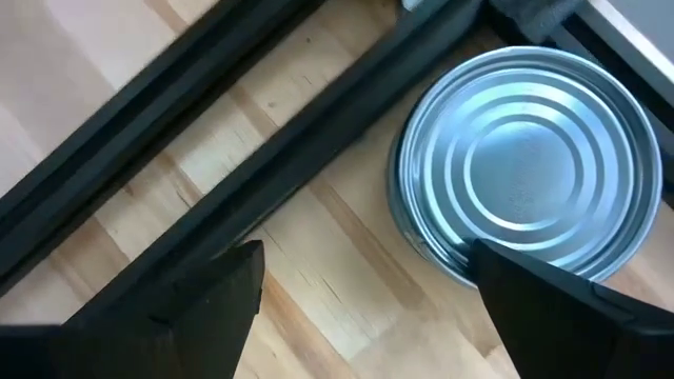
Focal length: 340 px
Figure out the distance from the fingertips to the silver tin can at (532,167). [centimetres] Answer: Something like 5.5cm.
